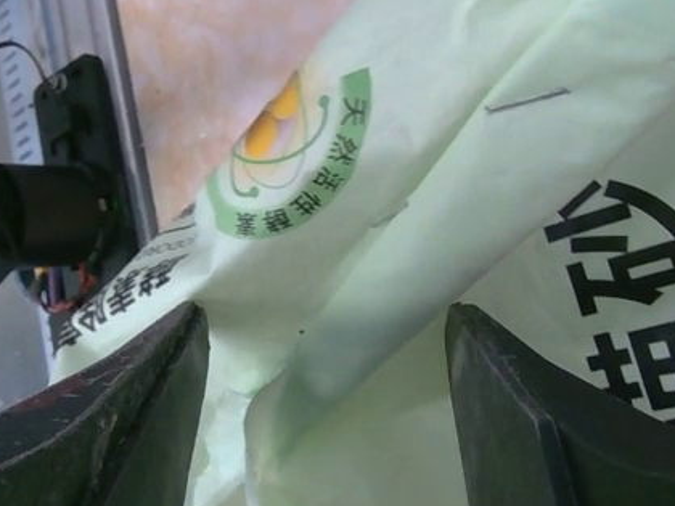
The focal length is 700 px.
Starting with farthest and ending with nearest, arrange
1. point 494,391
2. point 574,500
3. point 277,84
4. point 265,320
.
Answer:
point 277,84
point 265,320
point 494,391
point 574,500

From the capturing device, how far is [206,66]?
0.386m

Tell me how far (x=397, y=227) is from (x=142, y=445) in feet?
0.188

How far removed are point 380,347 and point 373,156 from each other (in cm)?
3.8

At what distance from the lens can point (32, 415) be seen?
88 mm

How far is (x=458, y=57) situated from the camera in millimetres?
118

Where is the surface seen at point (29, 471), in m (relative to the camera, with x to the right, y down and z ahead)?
(-0.029, 0.020, 0.066)

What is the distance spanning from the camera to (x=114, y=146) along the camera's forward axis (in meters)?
0.430

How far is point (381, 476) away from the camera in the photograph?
0.494ft

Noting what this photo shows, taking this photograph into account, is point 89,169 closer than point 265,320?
No

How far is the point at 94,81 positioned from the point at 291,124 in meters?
0.345

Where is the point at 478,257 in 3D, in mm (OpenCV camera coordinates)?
(25, 1, 126)

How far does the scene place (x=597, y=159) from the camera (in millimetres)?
115

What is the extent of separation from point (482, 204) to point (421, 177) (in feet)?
0.040

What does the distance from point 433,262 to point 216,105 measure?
0.284 meters

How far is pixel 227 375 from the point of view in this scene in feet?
0.489

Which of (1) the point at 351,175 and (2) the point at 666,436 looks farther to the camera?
(1) the point at 351,175

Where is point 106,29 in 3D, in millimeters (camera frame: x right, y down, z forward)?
(-147, -142, 437)

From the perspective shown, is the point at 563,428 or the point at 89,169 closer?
the point at 563,428

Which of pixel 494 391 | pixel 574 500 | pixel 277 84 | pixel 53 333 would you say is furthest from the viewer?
pixel 53 333

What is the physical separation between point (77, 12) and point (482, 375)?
43.2cm

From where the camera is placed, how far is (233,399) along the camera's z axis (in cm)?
15.1

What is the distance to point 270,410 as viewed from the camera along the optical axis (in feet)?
0.479
